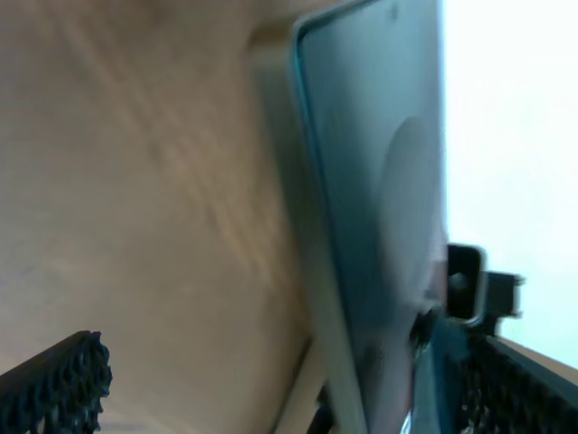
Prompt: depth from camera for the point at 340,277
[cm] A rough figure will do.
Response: Approximately 7 cm

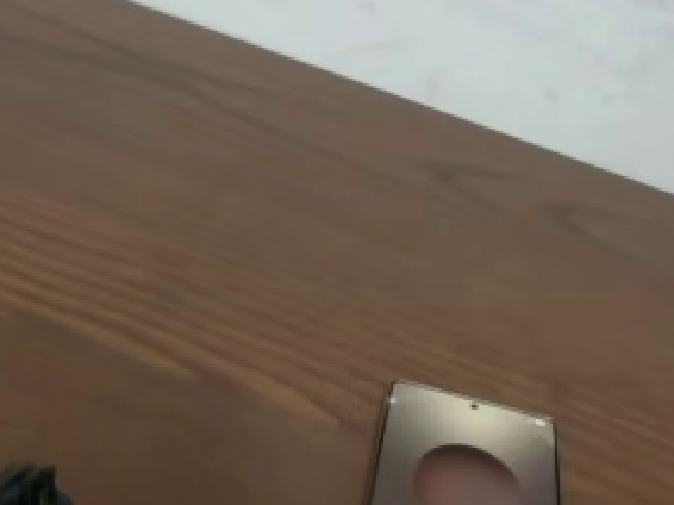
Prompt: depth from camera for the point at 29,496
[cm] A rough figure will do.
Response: Approximately 10 cm

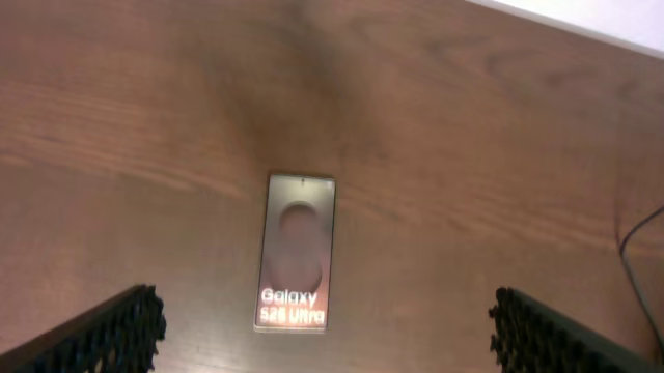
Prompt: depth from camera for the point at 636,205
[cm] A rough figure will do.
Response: Approximately 49 cm

